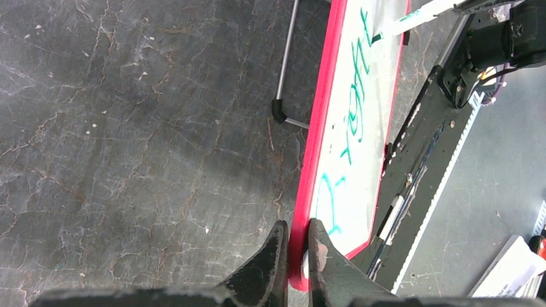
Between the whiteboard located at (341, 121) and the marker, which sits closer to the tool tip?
The whiteboard, it's closer.

